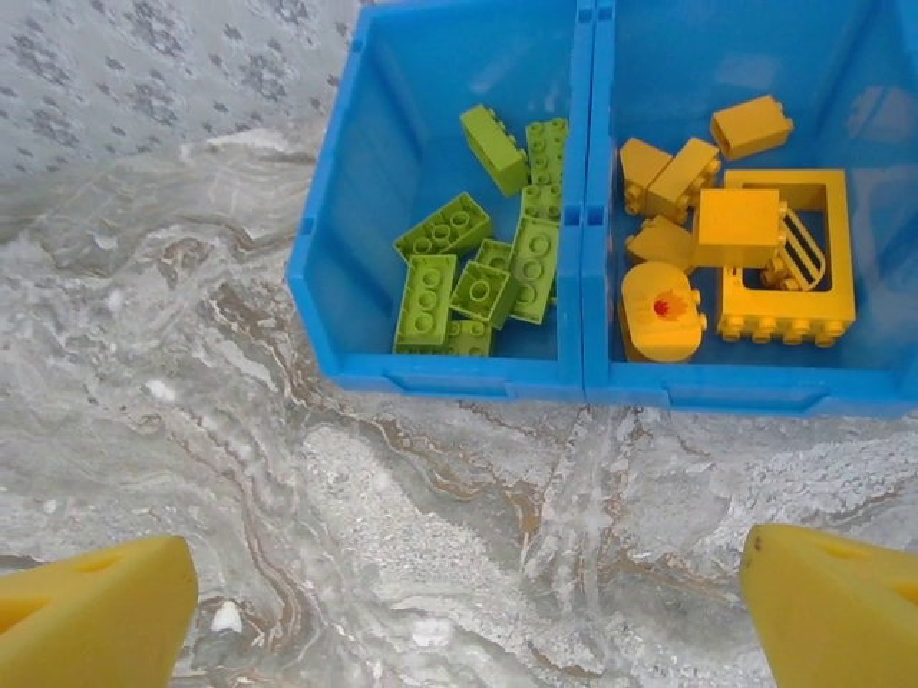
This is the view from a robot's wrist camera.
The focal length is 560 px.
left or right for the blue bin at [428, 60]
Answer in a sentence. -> To bring the tool in line with the blue bin at [428, 60], nudge it left.
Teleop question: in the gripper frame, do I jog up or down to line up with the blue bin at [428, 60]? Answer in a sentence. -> In the tool frame, pointing straight at the blue bin at [428, 60] requires the gripper to move up.
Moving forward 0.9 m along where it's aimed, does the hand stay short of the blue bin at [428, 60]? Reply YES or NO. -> NO
